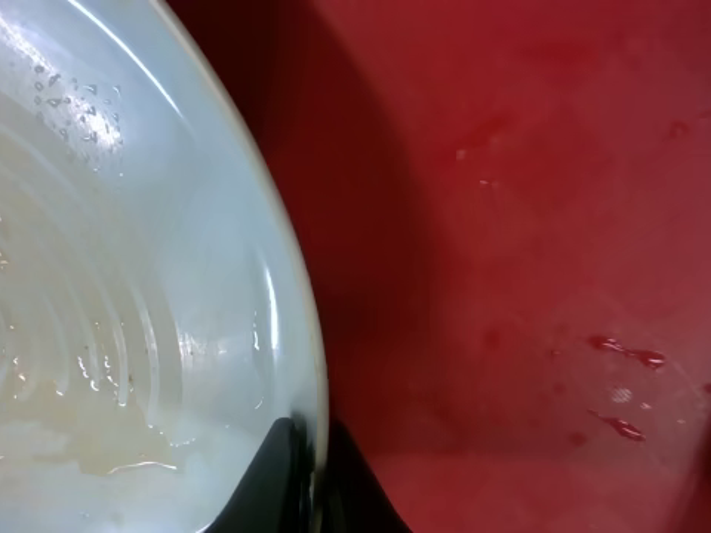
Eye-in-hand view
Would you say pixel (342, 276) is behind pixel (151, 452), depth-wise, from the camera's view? No
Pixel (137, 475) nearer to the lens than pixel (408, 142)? No
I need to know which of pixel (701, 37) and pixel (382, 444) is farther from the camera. Pixel (382, 444)
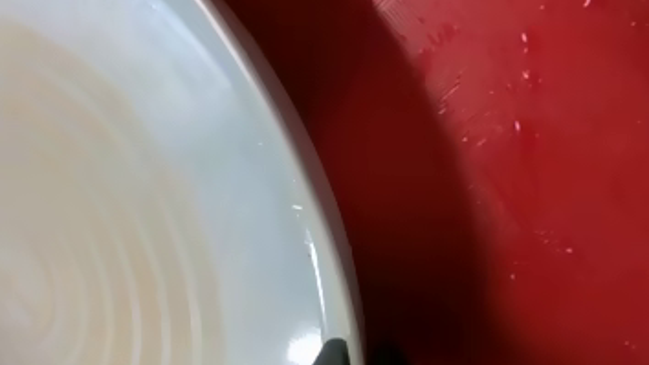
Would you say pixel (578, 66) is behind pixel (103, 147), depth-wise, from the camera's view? No
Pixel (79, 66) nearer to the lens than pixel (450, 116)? No
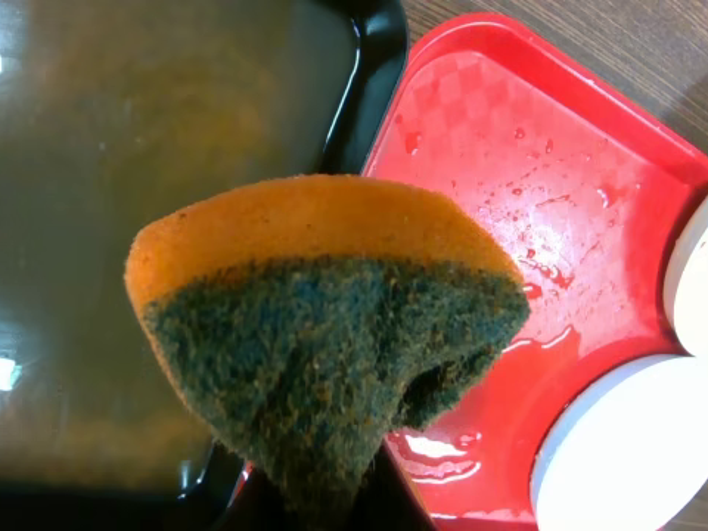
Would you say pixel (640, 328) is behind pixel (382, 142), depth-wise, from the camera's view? Yes
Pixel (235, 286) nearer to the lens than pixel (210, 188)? Yes
